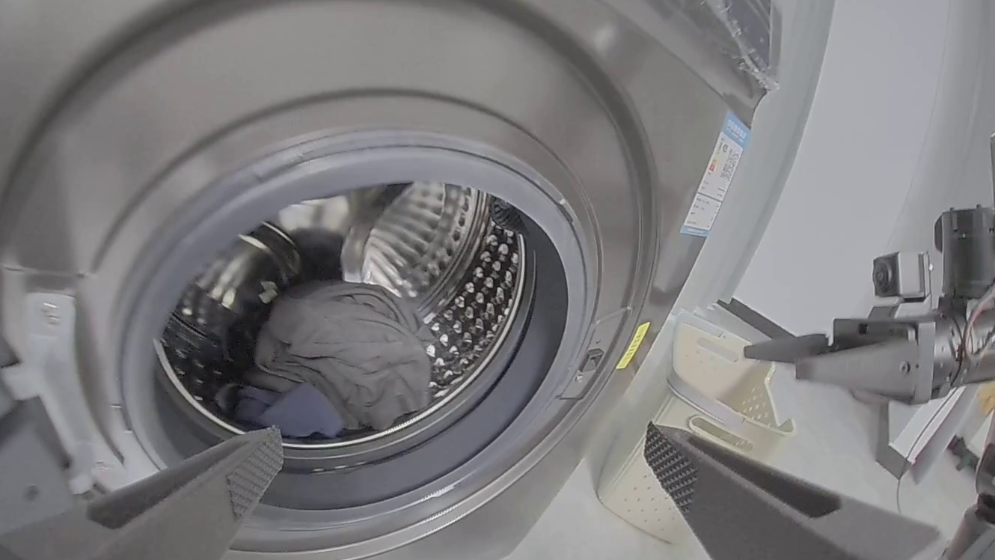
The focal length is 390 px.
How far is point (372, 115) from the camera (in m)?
0.160
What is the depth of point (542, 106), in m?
0.194
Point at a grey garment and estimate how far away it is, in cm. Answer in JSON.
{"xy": [353, 340], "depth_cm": 36.0}
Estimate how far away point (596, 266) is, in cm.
27.5
